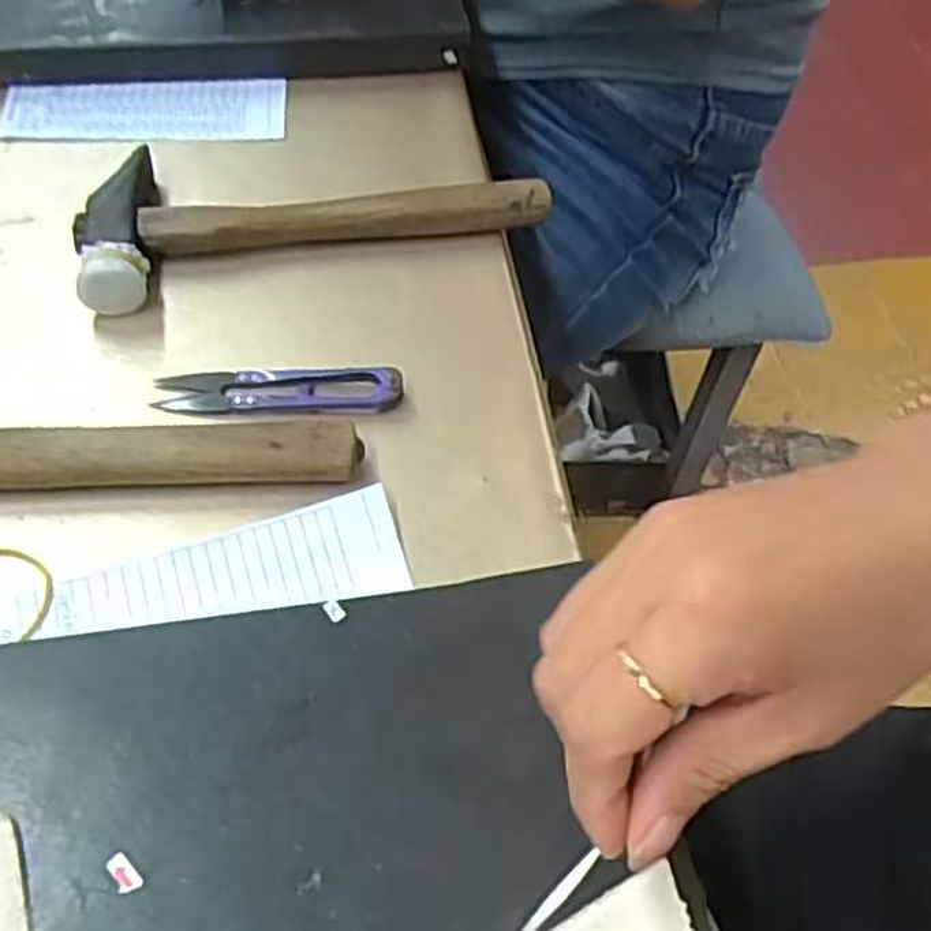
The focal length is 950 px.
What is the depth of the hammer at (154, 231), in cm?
45.0
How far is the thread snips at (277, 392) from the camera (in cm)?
39.3
